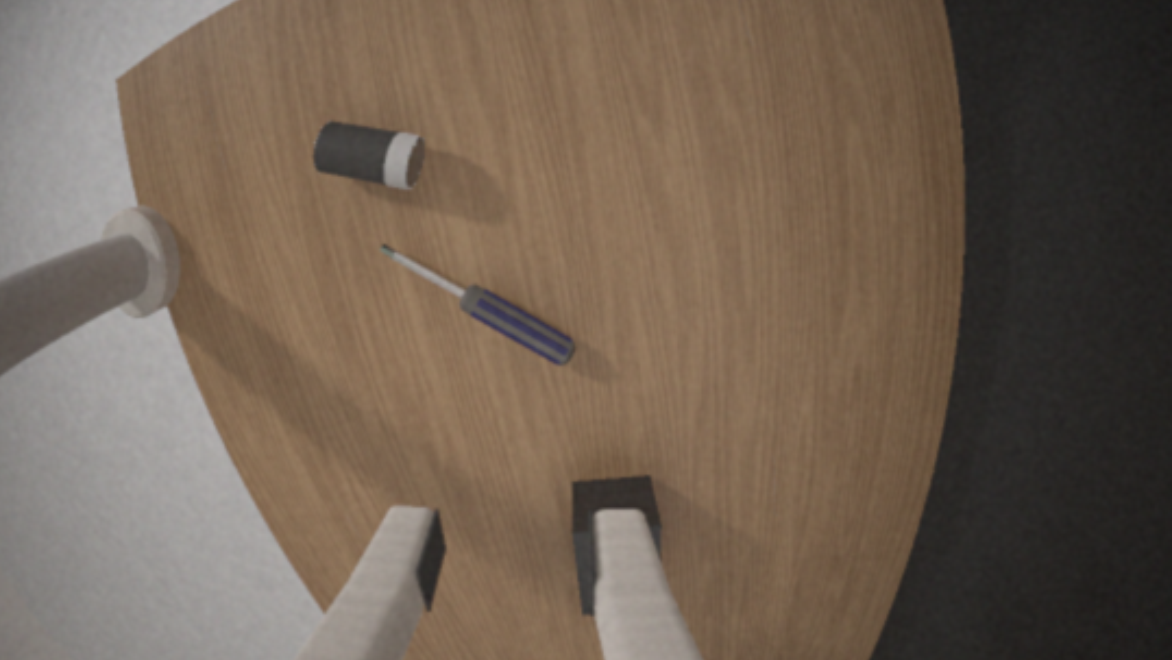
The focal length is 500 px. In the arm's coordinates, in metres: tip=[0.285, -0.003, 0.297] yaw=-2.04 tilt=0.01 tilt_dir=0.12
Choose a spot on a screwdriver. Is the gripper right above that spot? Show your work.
Screwdriver: pixel (499, 314)
Where the gripper would land: (554, 262)
Gap right in the picture ≈ -0.033 m
Gap up in the picture ≈ -0.028 m
Picture right, in the arm's axes = (cos(yaw), sin(yaw)) = (cos(-2.04), sin(-2.04)) = (-0.452, -0.892)
Picture up, in the arm's axes = (-sin(yaw), cos(yaw)) = (0.892, -0.452)
Move = gap right × picture right + gap up × picture up = -0.033 × (-0.452, -0.892) + (-0.028) × (0.892, -0.452) = (-0.010, 0.042) m
Goal = tip + move = (0.285, -0.003) + (-0.010, 0.042) = (0.275, 0.039) m
Distance to move = √((-0.010)² + 0.042²) = 0.043 m
Lined up (within 0.02 m)? 0.043 ≥ 0.02, so no
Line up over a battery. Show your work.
Battery: pixel (369, 153)
Where the gripper would land: (554, 262)
Gap right in the picture ≈ -0.103 m
Gap up in the picture ≈ 0.075 m
Picture right, in the arm's axes = (cos(yaw), sin(yaw)) = (cos(-2.04), sin(-2.04)) = (-0.452, -0.892)
Picture up, in the arm's axes = (-sin(yaw), cos(yaw)) = (0.892, -0.452)
Move = gap right × picture right + gap up × picture up = -0.103 × (-0.452, -0.892) + 0.075 × (0.892, -0.452) = (0.113, 0.058) m
Goal = tip + move = (0.285, -0.003) + (0.113, 0.058) = (0.398, 0.055) m
Distance to move = √(0.113² + 0.058²) = 0.127 m
Already lined up (within 0.02 m)? 0.127 ≥ 0.02, so no
